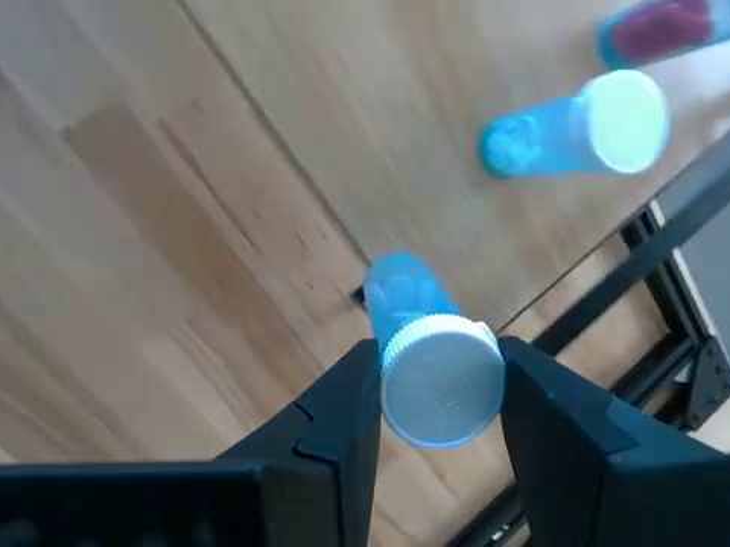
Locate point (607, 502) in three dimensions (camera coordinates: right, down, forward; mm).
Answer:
(30, 28, 58)

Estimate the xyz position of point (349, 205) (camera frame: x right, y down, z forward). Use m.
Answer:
(-0.005, -0.023, 0.171)

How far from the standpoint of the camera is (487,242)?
0.187 m

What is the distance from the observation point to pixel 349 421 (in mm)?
69

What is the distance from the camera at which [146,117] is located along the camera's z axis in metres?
0.285

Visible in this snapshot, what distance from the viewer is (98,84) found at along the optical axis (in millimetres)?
276

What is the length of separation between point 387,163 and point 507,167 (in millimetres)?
44

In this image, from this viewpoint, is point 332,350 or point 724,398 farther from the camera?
point 724,398

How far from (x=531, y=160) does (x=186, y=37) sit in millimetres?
221

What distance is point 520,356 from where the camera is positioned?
9.2cm

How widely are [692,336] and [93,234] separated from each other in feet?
1.462

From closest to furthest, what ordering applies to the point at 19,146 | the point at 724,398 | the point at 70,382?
the point at 19,146, the point at 70,382, the point at 724,398

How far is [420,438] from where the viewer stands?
9.6cm

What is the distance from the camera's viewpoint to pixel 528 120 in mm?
167

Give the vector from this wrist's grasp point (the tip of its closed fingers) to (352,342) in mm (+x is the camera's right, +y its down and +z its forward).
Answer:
(-26, 28, 228)

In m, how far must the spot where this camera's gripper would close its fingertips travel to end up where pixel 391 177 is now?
0.085

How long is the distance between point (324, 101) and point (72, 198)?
188 millimetres

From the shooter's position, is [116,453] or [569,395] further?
[116,453]

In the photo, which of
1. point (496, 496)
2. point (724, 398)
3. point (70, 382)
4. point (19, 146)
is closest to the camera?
point (19, 146)

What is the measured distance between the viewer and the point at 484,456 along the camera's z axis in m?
0.375

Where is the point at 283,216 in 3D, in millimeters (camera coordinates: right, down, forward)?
(-50, -36, 313)

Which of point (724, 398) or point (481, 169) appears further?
point (724, 398)

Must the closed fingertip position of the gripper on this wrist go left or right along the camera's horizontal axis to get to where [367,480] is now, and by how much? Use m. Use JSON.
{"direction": "left", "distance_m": 0.017}

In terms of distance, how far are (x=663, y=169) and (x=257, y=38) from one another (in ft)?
0.570

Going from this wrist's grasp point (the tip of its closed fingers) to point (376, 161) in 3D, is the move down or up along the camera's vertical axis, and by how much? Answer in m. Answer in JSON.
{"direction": "up", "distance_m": 0.057}

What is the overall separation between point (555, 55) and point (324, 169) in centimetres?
10.6

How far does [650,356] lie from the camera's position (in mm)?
395
